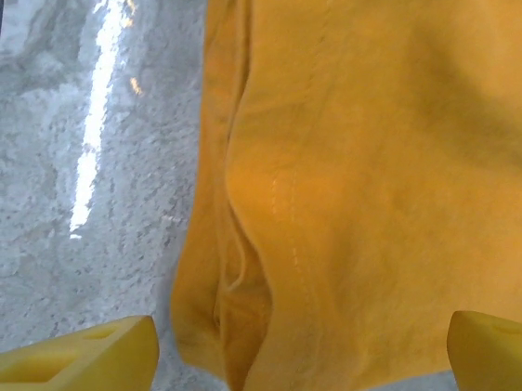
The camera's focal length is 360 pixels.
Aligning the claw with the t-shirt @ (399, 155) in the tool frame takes 0.03 m right and 0.03 m up.
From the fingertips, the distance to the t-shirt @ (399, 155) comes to 0.07 m.
